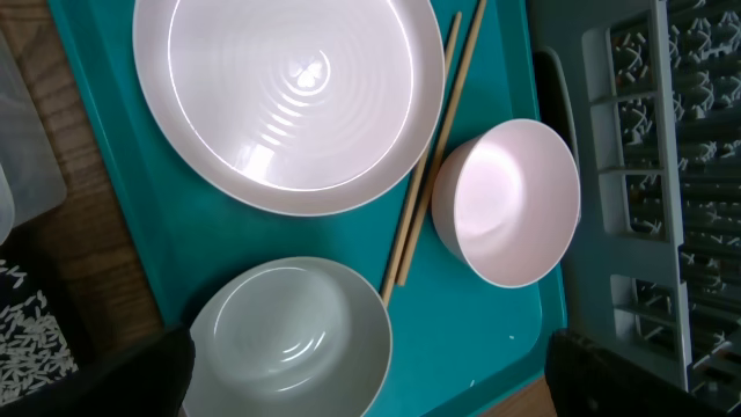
sideways offset the chopsticks @ (437, 162) vs gripper
[m] Answer: 0.049 metres to the right.
how far r the fingers from the greyish bowl @ (294, 341)
[m] Answer: 0.181 metres.
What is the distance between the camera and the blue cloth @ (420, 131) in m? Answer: I can't see the blue cloth here.
